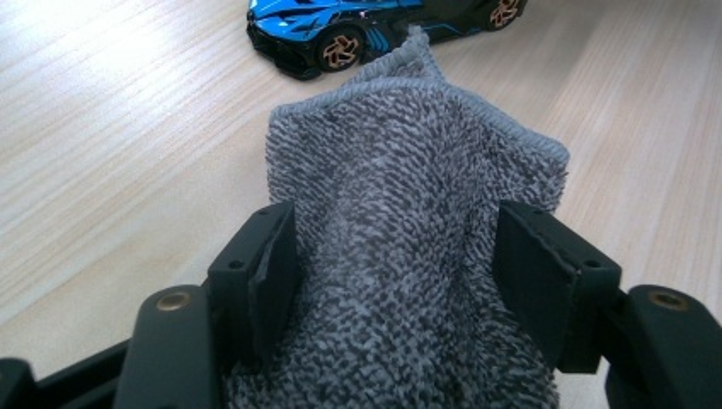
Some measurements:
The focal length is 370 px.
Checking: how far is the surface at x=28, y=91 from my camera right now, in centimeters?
Approx. 15.5 cm.
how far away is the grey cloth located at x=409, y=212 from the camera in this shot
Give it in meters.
Approx. 0.075 m.
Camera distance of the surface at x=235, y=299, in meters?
Approx. 0.064 m.
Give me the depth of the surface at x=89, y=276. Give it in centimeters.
Approx. 11.8 cm.
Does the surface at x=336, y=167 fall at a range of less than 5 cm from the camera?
Nope.
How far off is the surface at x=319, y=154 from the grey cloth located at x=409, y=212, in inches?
Approx. 1.3 in.
